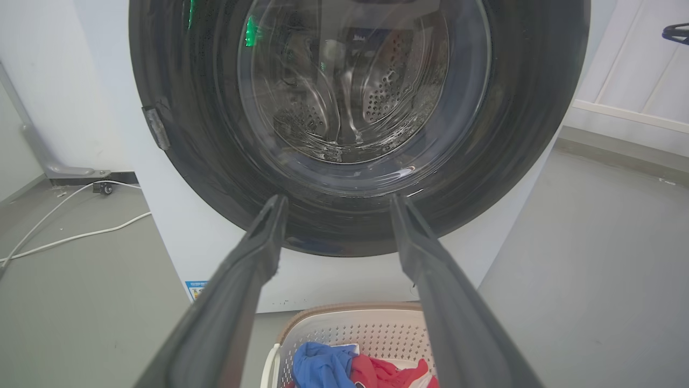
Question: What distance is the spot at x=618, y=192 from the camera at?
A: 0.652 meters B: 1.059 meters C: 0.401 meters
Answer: B: 1.059 meters

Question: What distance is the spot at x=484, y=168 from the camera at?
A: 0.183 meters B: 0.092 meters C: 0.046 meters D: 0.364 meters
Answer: D: 0.364 meters

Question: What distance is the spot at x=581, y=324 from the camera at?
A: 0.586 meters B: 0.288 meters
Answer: A: 0.586 meters

